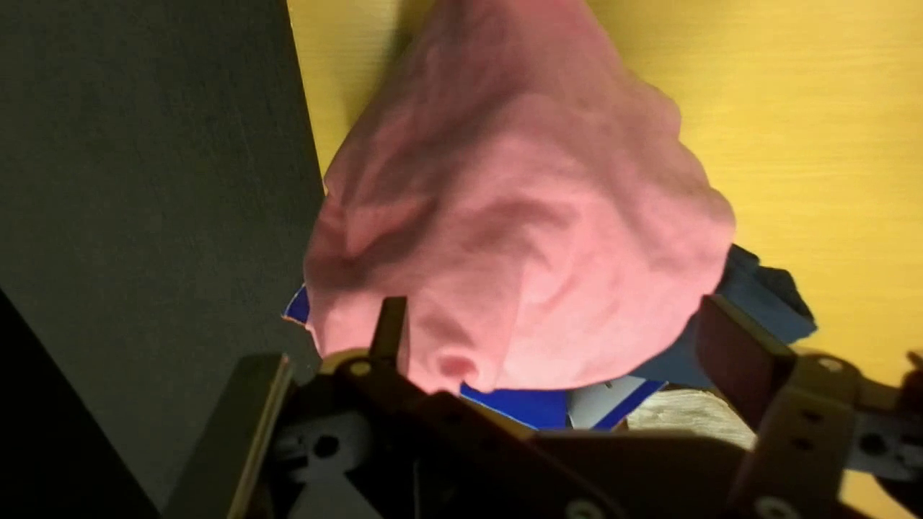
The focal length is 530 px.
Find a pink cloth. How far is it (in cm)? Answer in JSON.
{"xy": [523, 210], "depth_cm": 22.1}
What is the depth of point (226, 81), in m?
1.243
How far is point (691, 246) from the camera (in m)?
0.250
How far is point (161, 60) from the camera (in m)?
1.218
